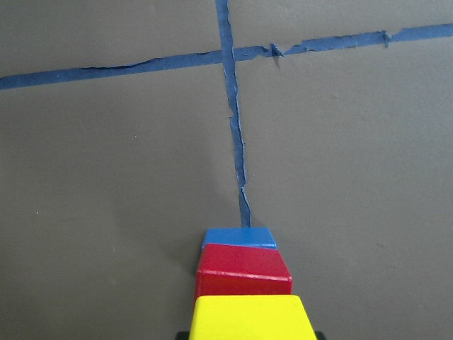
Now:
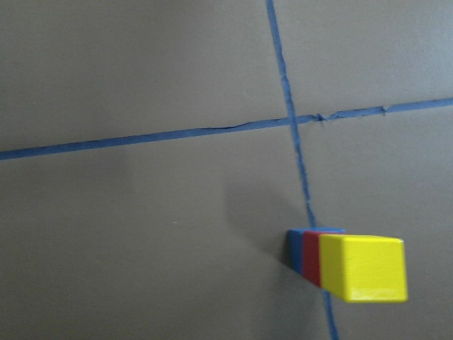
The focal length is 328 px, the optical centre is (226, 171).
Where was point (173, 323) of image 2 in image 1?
out of view
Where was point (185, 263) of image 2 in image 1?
[56, 269]
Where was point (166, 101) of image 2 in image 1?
[27, 24]
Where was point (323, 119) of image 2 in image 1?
[279, 53]
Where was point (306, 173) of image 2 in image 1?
[246, 143]
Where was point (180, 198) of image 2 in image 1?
[49, 175]
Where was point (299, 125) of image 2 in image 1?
[238, 62]
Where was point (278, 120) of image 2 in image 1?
[205, 55]
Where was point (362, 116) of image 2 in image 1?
[348, 49]
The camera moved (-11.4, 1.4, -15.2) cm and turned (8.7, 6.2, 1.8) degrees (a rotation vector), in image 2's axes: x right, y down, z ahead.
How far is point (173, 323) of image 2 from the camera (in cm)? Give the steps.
In image 1: out of view, so can't triangulate
Estimated depth ≈ 37.9 cm
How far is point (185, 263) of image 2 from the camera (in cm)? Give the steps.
In image 1: (56, 269)
Lens distortion: small
With the camera's turn undone = (56, 269) rotated by (-8.7, -6.2, -1.8) degrees = (0, 342)
Disparity in x = 0 − 185 = -185 px
Pixels from centre = 0 − 226 = -226 px
Depth = (focal length × move right − pixels from centre × move ahead) / disparity = (328 × (-11.4) − (-226) × (-15.2)) / (-185) = (-3739.2 − 3435.2) / (-185) = -7174.4 / (-185) = 38.8 cm
